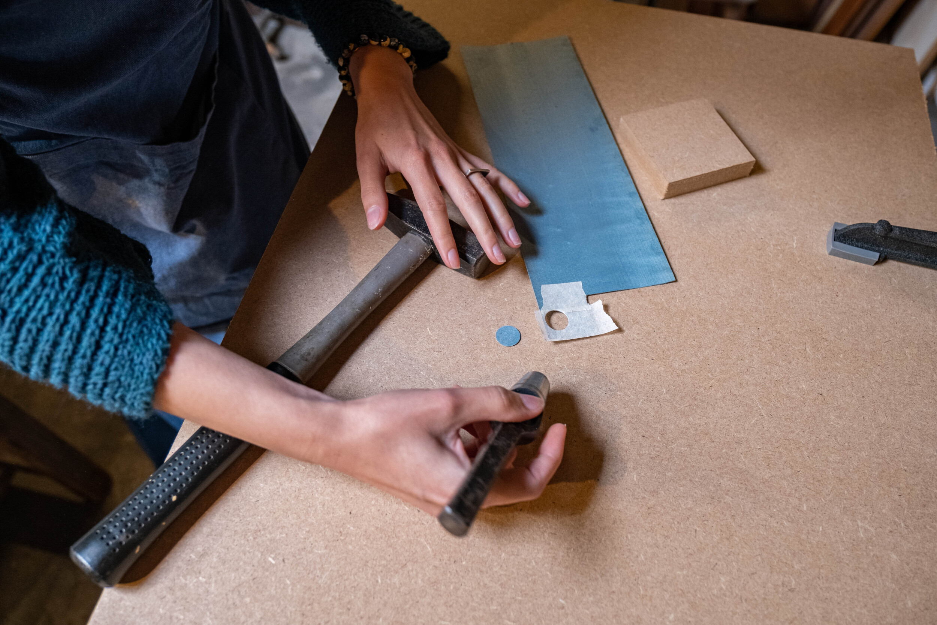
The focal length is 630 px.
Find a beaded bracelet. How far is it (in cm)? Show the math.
Pixel: (362, 44)
Edge pixels: (338, 70), (401, 43)
Span in pixels = √((401 - 338)² + (70 - 43)²) = 69 px
Physical span ≈ 5.4 cm
Depth = focal length × physical span / span in pixels = 630 × 5.4 / 69 = 49.3 cm
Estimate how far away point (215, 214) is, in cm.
50.7
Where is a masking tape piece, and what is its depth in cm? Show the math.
Pixel: (574, 312)
Edge pixels: (541, 296), (617, 329)
Span in pixels = √((617 - 541)² + (329 - 296)²) = 83 px
Physical span ≈ 5.3 cm
Depth = focal length × physical span / span in pixels = 630 × 5.3 / 83 = 40.2 cm
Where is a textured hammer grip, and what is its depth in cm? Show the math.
Pixel: (154, 506)
Edge pixels: (86, 571), (227, 435)
Span in pixels = √((227 - 86)² + (571 - 435)²) = 196 px
Physical span ≈ 10.3 cm
Depth = focal length × physical span / span in pixels = 630 × 10.3 / 196 = 33.1 cm
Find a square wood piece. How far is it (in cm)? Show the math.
Pixel: (685, 147)
Edge pixels: (622, 130), (753, 165)
Span in pixels = √((753 - 622)² + (165 - 130)²) = 136 px
Physical span ≈ 10.0 cm
Depth = focal length × physical span / span in pixels = 630 × 10.0 / 136 = 46.3 cm
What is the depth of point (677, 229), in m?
0.45
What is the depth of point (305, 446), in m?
0.33
